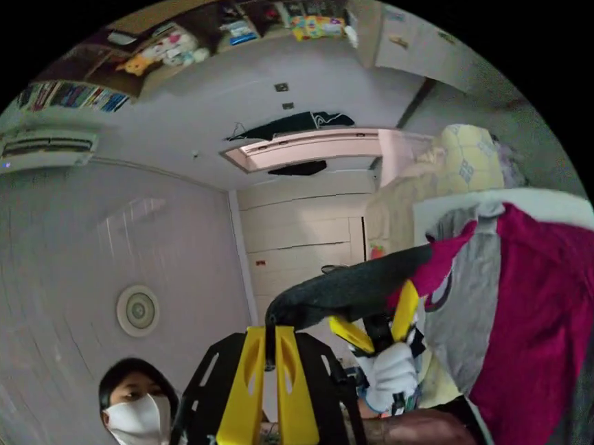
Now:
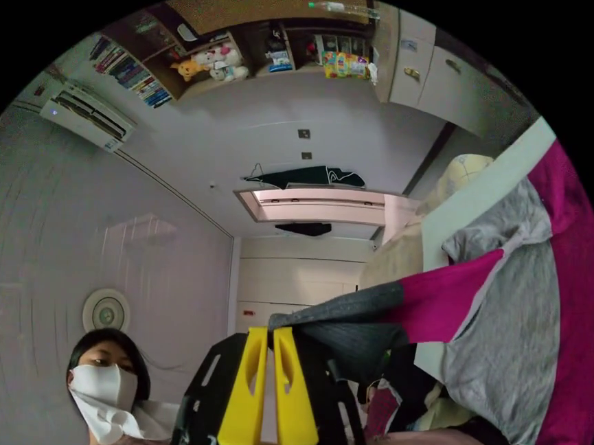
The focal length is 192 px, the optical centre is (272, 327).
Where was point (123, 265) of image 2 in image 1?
[136, 257]
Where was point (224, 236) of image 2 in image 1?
[219, 194]
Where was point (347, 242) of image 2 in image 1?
[345, 175]
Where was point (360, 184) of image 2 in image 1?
[350, 123]
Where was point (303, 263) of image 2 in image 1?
[305, 203]
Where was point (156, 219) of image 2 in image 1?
[150, 203]
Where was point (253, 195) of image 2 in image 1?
[239, 150]
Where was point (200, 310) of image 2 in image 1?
[215, 272]
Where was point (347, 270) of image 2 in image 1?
[350, 203]
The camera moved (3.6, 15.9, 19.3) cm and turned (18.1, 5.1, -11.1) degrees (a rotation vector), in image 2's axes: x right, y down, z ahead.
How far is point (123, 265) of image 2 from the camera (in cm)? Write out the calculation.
Match in image 1: (136, 257)
Lens distortion: too large to triangulate
Depth by eye ≈ 170.0 cm
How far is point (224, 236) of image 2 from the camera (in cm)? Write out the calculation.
Match in image 1: (219, 194)
Lens distortion: too large to triangulate
Depth by eye ≈ 380.9 cm
